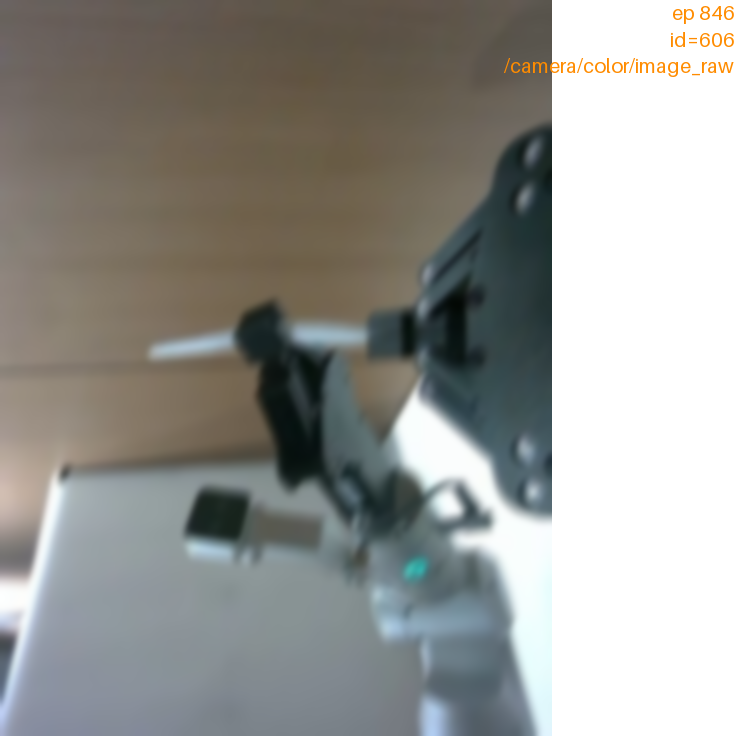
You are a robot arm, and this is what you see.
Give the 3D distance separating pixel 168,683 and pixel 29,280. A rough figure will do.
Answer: 64 centimetres
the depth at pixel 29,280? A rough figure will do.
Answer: 52 centimetres
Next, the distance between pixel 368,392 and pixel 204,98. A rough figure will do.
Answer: 55 centimetres
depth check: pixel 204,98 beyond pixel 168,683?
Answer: nope
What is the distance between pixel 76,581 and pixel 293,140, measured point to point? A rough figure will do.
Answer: 79 centimetres
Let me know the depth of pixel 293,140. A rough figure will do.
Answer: 42 centimetres
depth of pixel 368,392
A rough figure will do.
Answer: 80 centimetres
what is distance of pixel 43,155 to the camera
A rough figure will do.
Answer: 41 centimetres
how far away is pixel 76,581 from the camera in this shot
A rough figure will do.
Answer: 79 centimetres
